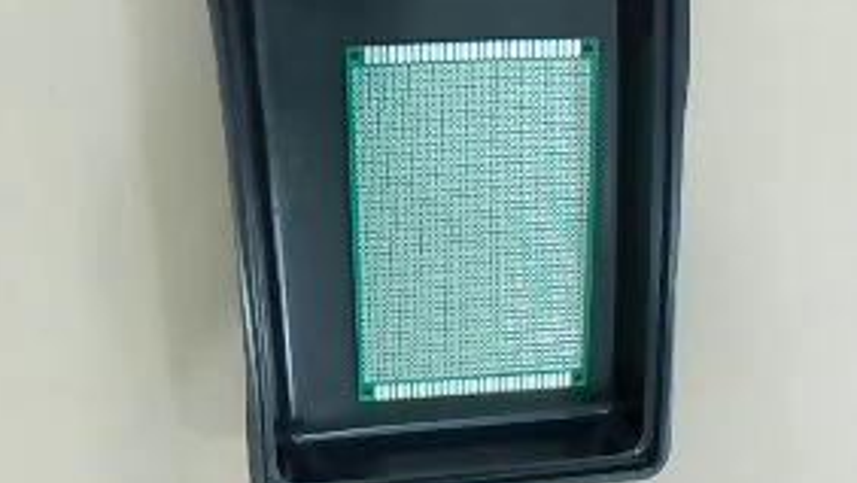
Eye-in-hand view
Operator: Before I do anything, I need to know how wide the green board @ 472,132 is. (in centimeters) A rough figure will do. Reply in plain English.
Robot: Best guess: 8 cm.
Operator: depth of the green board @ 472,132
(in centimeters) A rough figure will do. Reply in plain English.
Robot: I'd estimate 34 cm.
